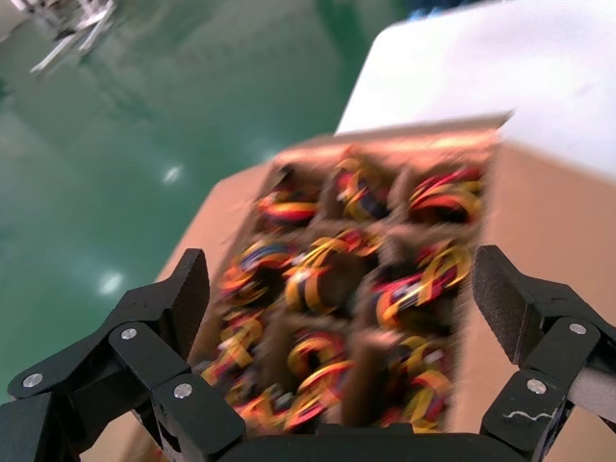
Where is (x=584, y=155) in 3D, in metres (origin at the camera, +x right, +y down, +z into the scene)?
(0.368, -0.101, 0.550)

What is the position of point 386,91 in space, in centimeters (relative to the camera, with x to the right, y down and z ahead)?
(13.8, -24.5, 73.6)

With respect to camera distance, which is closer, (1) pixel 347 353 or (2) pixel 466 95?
(1) pixel 347 353

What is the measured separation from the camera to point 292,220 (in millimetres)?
432

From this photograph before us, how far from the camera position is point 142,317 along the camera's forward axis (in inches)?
4.55

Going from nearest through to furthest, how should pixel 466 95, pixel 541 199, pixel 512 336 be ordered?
pixel 512 336 → pixel 541 199 → pixel 466 95

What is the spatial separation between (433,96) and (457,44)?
15.0 centimetres

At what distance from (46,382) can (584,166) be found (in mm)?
627

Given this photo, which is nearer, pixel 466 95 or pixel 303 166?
pixel 303 166

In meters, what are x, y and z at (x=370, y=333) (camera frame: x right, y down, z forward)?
(0.049, 0.081, 0.331)

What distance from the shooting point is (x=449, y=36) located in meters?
0.79

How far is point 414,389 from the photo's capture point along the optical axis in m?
0.33

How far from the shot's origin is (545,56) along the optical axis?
68.4 cm

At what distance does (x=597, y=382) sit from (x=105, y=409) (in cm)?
11.9

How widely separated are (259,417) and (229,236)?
0.683ft

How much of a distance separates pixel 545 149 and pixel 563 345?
1.846 feet

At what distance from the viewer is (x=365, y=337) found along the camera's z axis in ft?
1.08

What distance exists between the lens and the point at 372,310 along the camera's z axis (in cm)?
34.3

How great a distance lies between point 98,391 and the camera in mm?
99

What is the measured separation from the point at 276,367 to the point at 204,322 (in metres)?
0.10

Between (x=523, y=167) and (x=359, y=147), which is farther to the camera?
(x=359, y=147)

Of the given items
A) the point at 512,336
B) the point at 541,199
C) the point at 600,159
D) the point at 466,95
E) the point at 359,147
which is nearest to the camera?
the point at 512,336

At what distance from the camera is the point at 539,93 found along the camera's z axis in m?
0.64
